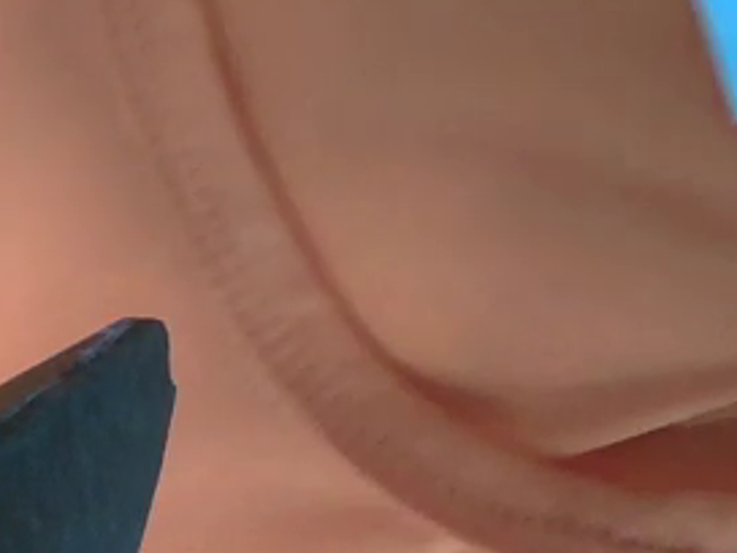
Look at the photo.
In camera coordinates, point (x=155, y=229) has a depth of 17.1cm.
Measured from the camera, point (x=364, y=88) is 14.8cm away.
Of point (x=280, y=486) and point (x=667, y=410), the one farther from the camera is point (x=280, y=486).
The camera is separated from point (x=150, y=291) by 17.6cm.
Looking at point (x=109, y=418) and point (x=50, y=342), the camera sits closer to point (x=109, y=418).
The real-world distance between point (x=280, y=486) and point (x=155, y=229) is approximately 4.3cm.
